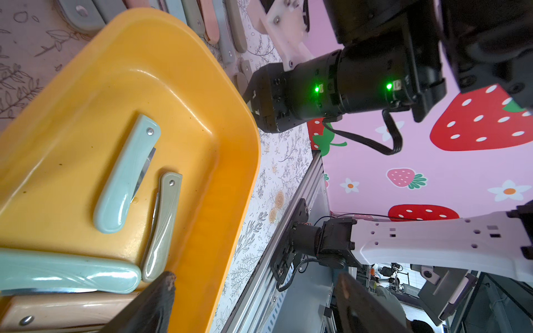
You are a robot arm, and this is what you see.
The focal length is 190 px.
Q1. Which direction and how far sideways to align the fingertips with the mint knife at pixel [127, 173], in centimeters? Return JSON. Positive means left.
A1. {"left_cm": 11.3}

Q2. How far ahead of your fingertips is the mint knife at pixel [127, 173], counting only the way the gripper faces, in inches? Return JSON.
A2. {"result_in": 3.1}

